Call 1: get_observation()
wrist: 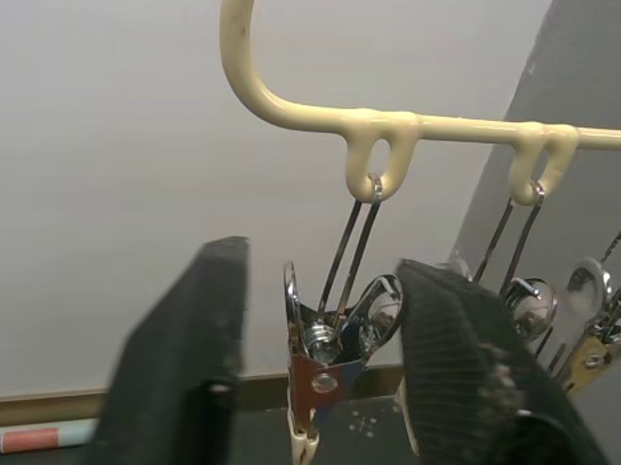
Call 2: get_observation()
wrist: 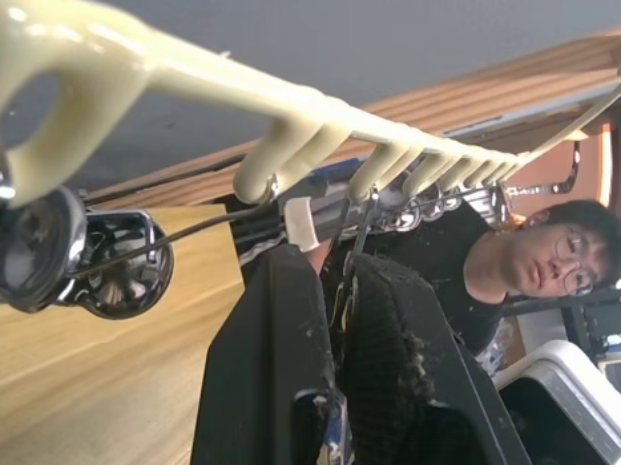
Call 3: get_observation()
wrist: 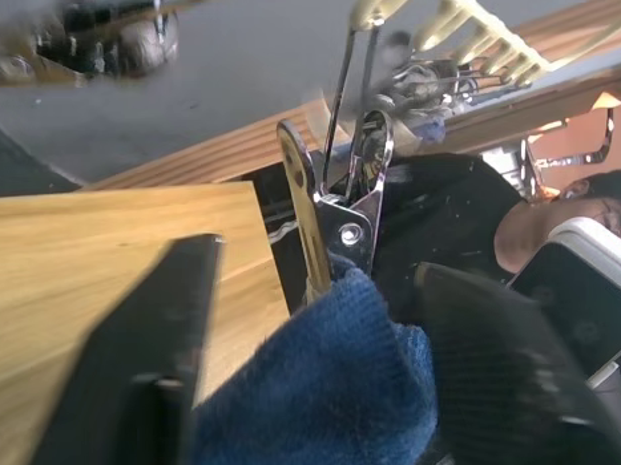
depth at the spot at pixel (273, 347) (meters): 0.103
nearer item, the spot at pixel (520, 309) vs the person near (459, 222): spot at pixel (520, 309)
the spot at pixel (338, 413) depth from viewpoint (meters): 0.095
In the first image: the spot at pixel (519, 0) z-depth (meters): 0.740
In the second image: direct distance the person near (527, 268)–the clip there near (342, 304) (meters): 0.946
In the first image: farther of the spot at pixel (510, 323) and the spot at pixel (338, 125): spot at pixel (338, 125)
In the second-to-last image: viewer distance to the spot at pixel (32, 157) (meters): 0.069
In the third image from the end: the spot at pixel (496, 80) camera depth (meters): 0.794
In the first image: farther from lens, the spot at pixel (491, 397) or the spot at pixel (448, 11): spot at pixel (448, 11)
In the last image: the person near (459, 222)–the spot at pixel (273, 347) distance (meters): 0.868
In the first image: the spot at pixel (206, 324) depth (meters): 0.072
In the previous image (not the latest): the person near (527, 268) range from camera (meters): 0.955
